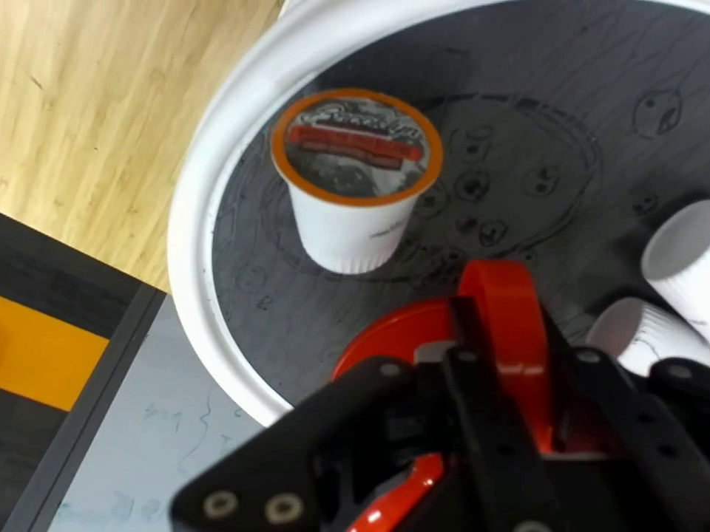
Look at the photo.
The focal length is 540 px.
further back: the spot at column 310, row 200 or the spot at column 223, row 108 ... The spot at column 223, row 108.
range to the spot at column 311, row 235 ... 16.3 cm.
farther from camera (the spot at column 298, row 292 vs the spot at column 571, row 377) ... The spot at column 298, row 292.
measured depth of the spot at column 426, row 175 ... 14.7 cm.
